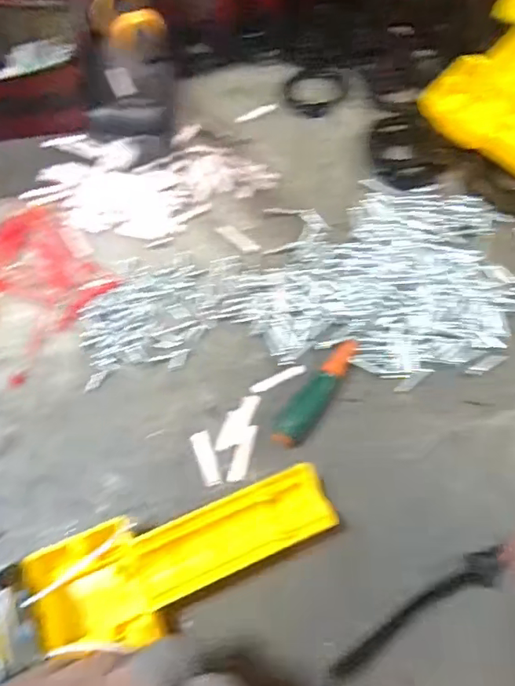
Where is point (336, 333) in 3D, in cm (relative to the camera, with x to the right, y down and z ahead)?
(5.0, -0.6, 31.8)

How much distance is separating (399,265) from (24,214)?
0.267 metres

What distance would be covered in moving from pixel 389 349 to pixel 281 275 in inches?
3.41

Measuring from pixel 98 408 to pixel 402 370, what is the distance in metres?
0.187

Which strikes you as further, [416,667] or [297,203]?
[297,203]

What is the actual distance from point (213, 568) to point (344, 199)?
0.259m

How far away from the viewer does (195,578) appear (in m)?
0.250

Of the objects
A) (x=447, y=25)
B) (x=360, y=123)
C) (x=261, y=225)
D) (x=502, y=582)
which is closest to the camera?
(x=502, y=582)

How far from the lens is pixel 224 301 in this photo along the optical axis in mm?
332

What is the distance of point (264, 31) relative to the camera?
42.5 cm

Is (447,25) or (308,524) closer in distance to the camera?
(308,524)

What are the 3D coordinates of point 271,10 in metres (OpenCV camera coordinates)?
(0.012, -0.279, 0.421)

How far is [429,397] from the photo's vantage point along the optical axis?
0.305 meters

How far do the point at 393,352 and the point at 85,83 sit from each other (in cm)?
31.0

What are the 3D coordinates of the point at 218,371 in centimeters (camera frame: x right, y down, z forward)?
(-2.4, 1.8, 31.4)

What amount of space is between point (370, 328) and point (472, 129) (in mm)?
176

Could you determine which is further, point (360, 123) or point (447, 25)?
point (447, 25)

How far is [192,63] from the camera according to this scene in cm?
42.2

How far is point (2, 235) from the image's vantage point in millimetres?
356

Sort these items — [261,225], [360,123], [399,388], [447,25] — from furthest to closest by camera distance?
[447,25] > [360,123] > [261,225] > [399,388]

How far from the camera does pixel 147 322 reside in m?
0.324

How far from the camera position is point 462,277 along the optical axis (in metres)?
0.331

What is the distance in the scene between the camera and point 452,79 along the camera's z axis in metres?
0.371
